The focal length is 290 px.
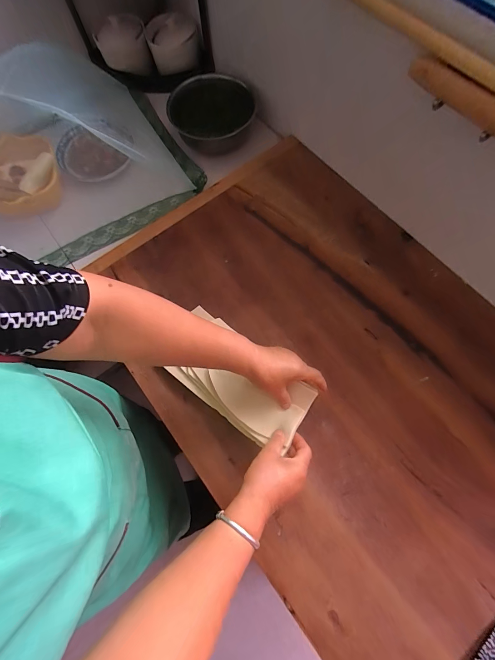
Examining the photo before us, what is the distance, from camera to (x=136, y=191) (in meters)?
0.688

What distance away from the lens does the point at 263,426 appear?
1.440ft

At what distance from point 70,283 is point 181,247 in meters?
0.346

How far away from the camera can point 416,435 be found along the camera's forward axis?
46.1cm

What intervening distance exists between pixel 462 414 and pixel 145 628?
1.661 feet

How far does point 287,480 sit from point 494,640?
0.365m

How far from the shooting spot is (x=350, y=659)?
37.5 centimetres

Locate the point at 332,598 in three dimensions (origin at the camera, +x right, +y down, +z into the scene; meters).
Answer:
(0.119, 0.376, 0.401)

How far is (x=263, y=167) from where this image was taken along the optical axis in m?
0.652

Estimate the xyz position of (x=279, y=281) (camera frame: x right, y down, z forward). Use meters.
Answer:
(0.063, -0.094, 0.554)

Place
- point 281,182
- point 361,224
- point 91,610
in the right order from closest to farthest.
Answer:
point 91,610 → point 361,224 → point 281,182

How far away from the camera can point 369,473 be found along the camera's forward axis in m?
0.448

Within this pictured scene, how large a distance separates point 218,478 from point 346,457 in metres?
0.205

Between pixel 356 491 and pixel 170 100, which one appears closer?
pixel 356 491

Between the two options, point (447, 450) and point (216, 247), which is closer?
point (447, 450)

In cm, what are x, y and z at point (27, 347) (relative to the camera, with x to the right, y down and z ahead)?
(-17.6, 1.4, 22.8)

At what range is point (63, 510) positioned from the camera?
0.575 feet

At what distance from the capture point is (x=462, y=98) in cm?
36.1

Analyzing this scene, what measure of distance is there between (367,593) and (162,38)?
122.3cm

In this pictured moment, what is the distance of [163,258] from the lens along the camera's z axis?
0.571 metres

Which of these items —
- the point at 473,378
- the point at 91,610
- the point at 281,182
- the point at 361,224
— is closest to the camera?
the point at 91,610

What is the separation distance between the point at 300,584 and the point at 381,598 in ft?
0.368

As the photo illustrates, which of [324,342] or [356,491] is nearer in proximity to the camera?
[356,491]
